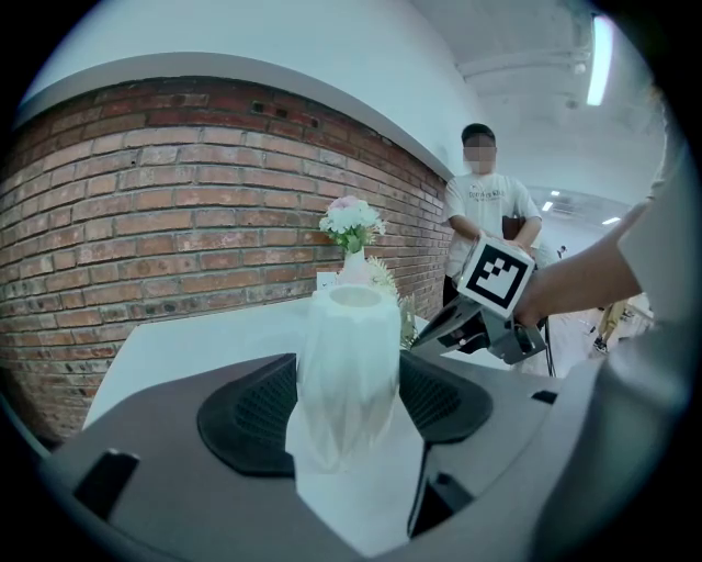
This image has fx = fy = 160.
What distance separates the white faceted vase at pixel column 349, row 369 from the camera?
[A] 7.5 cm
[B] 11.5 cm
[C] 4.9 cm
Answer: [A] 7.5 cm
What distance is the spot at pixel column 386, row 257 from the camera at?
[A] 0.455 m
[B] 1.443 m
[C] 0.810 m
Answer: [C] 0.810 m
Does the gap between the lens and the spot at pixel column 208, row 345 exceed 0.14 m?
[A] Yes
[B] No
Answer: [A] Yes
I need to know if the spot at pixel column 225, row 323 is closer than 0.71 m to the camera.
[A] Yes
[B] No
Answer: [A] Yes
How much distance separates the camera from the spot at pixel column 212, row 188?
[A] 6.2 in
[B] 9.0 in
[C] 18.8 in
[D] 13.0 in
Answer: [D] 13.0 in
